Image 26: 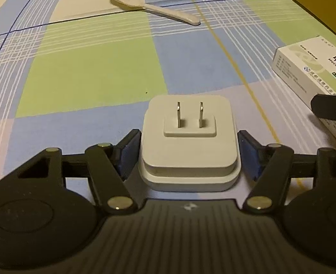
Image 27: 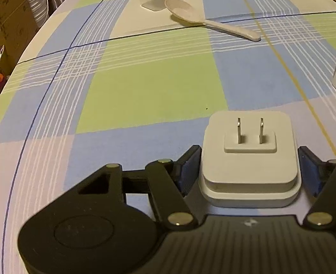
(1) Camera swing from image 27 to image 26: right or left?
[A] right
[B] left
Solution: A
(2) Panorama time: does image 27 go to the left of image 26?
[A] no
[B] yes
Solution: B
